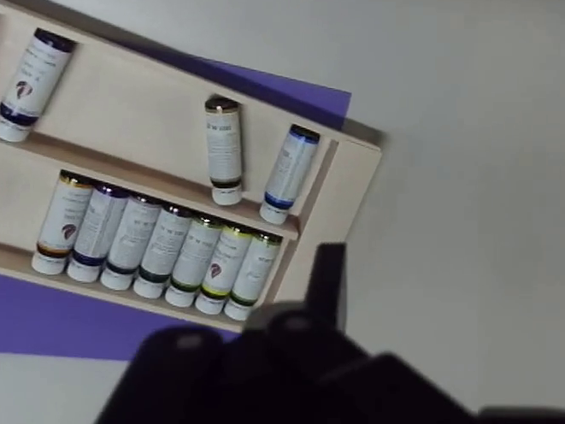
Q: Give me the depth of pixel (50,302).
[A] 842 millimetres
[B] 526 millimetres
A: [B]
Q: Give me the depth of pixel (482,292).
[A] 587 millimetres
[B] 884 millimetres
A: [A]
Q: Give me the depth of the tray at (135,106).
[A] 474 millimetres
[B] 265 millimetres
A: [A]
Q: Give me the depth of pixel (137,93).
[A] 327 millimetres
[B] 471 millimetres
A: [B]
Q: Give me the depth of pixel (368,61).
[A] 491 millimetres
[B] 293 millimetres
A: [A]
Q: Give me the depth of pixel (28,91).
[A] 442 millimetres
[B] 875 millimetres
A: [A]
